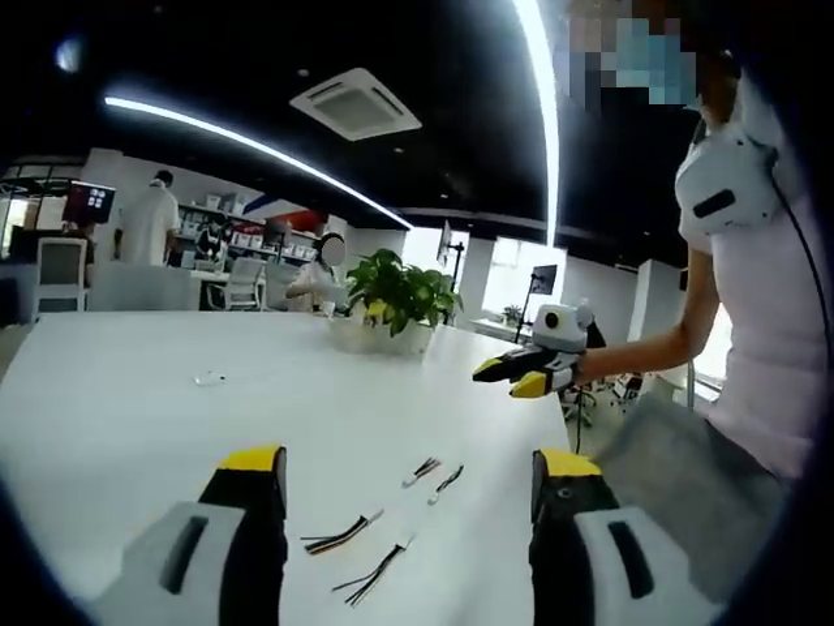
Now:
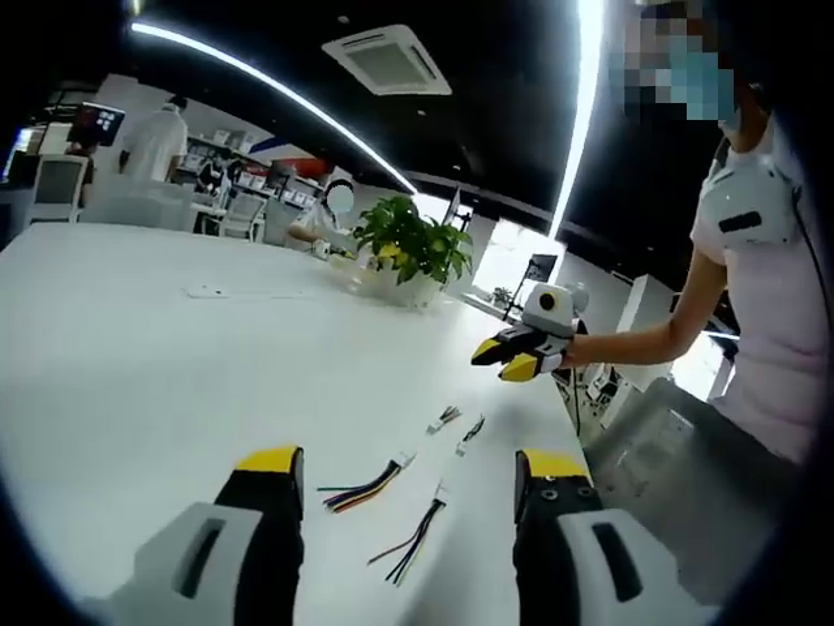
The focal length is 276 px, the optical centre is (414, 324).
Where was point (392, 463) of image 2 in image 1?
[361, 518]
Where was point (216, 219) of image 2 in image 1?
[220, 285]
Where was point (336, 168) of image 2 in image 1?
[330, 217]
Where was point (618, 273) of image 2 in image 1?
[621, 265]
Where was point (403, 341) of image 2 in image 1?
[394, 396]
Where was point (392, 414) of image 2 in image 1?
[371, 473]
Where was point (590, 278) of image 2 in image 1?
[595, 277]
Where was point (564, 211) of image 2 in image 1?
[557, 217]
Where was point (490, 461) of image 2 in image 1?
[461, 506]
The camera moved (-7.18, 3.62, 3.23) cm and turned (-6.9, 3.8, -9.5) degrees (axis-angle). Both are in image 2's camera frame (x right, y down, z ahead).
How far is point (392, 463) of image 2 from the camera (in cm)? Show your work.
In image 1: (361, 518)
Lens distortion: too large to triangulate
Depth: about 19.2 cm
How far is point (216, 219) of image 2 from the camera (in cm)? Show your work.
In image 1: (220, 285)
Lens distortion: too large to triangulate
Depth: about 214.8 cm
